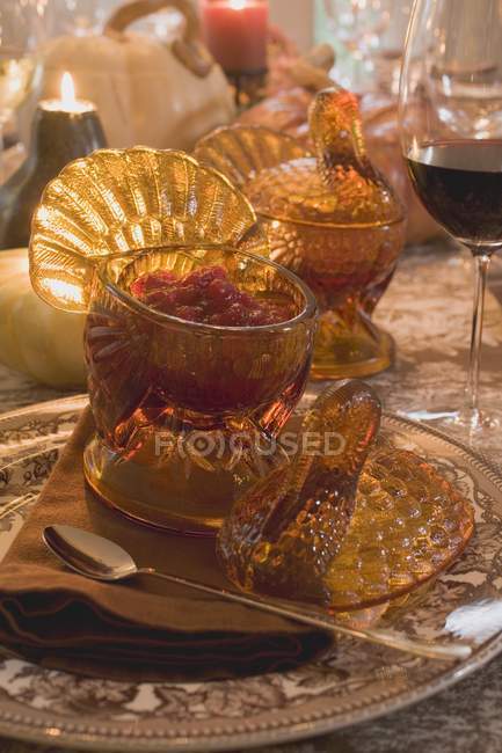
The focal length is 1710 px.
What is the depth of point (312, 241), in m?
0.982
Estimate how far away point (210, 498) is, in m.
0.762
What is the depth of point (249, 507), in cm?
71.4
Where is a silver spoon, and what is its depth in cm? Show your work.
Location: (123, 567)
Opposite edges: (43, 539), (467, 657)
Span in the image = sqrt((467 - 43)^2 + (657 - 539)^2) = 440 px
Actual span ≈ 18.2 cm
Depth = focal length * actual span / span in the image = 1710 * 18.2 / 440 = 70.7 cm
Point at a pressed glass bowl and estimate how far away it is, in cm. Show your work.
Location: (155, 356)
Opposite edges: (121, 151), (218, 523)
Span in the image = sqrt((218 - 121)^2 + (523 - 151)^2) = 384 px
Actual span ≈ 17.5 cm
Depth = focal length * actual span / span in the image = 1710 * 17.5 / 384 = 77.9 cm
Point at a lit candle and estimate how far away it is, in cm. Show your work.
Location: (67, 100)
Opposite edges: (43, 100), (95, 108)
Span in the image = sqrt((95 - 43)^2 + (108 - 100)^2) = 53 px
Actual span ≈ 3.5 cm
Depth = focal length * actual span / span in the image = 1710 * 3.5 / 53 = 112.9 cm
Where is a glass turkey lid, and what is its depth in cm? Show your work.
Location: (346, 514)
Opposite edges: (220, 556), (448, 482)
Span in the image = sqrt((448 - 220)^2 + (556 - 482)^2) = 240 px
Actual span ≈ 10.0 cm
Depth = focal length * actual span / span in the image = 1710 * 10.0 / 240 = 71.2 cm
